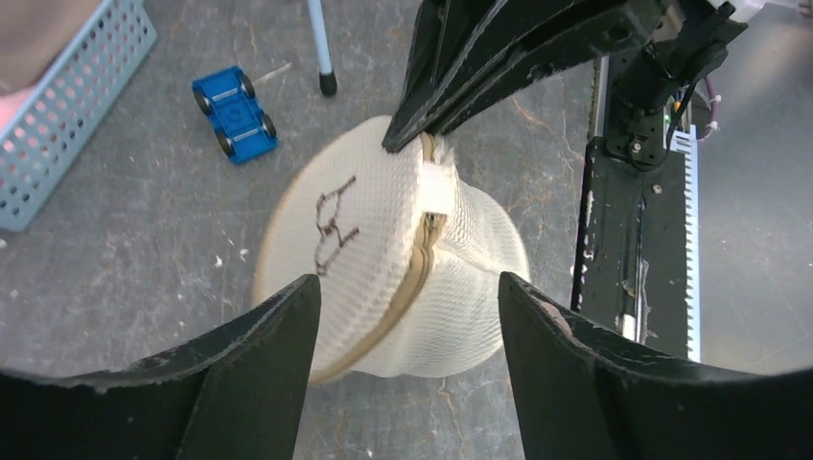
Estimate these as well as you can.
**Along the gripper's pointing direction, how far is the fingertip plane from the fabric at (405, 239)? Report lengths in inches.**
It's 1.1 in.

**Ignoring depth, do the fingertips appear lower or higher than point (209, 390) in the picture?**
The fingertips are higher in the picture.

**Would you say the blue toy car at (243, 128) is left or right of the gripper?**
Going by the photo, left.

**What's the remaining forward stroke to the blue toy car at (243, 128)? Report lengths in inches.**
The blue toy car at (243, 128): 11.1 in.

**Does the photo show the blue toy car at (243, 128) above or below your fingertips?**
The blue toy car at (243, 128) appears above the fingertips in the photo.

